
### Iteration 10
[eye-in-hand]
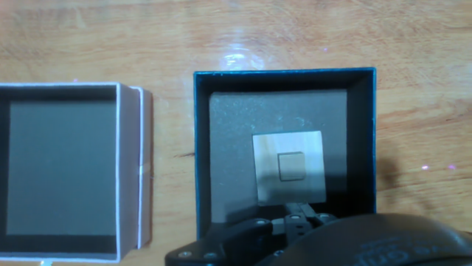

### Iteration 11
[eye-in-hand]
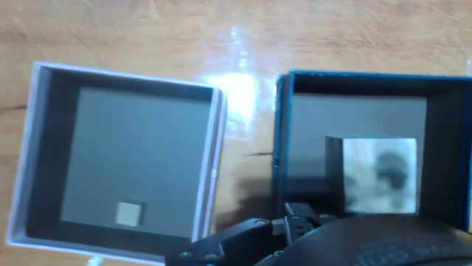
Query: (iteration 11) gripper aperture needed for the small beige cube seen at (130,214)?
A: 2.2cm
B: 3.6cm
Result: A
